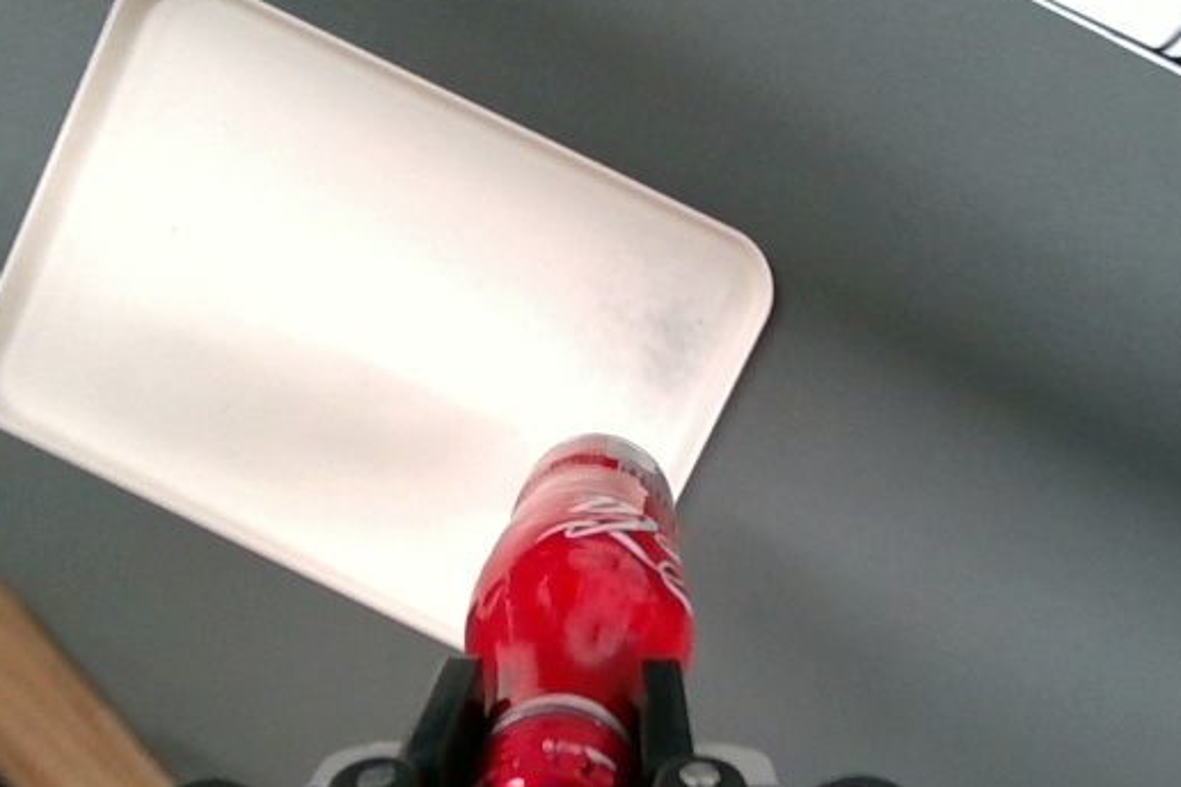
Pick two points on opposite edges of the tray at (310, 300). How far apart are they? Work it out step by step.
Physical span ≈ 27.1 cm
Opposite edges: (253, 547), (468, 102)
Span in pixels = √((468 - 253)² + (547 - 102)²) = 494 px
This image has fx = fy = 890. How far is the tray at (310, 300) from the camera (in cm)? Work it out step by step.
Distance = focal length × physical span / span in pixels = 890 × 27.1 / 494 = 48.8 cm
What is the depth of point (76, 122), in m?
0.47
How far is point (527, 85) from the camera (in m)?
0.47
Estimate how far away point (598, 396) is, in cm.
48.0
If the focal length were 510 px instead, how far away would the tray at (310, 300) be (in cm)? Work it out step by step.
Distance = focal length × physical span / span in pixels = 510 × 27.1 / 494 = 28.0 cm
